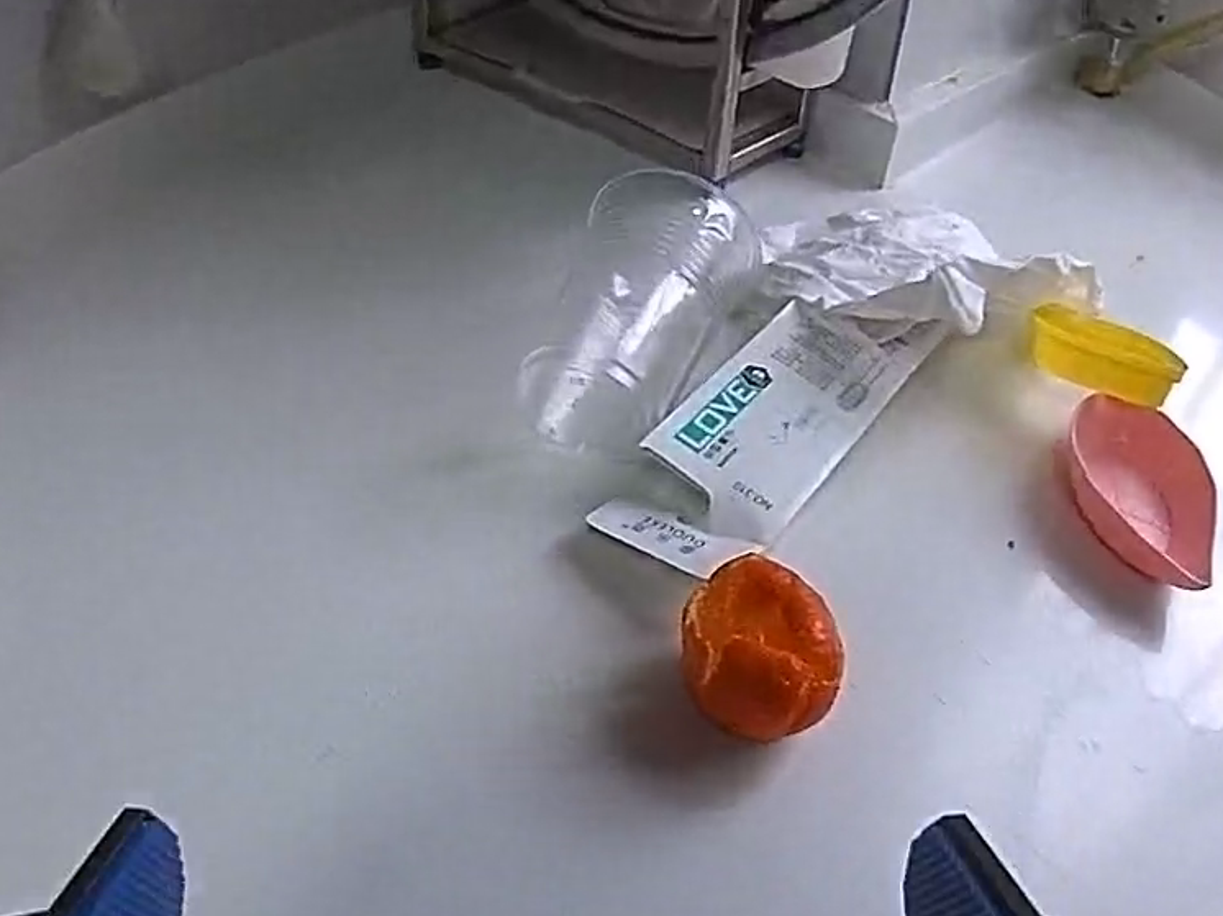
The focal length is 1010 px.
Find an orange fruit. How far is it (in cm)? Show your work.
Location: (759, 639)
Edges: (724, 564), (792, 733)
Size in pixels = sqrt((792 - 724)**2 + (733 - 564)**2) = 182 px
Physical size ~ 5.0 cm
Distance from the camera = focal length * physical size / size in pixels = 1010 * 5.0 / 182 = 27.7 cm
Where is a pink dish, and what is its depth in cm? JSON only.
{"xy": [1133, 469], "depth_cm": 33.8}
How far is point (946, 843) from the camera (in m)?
0.10
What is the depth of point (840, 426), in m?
0.33
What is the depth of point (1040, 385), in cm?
37.7
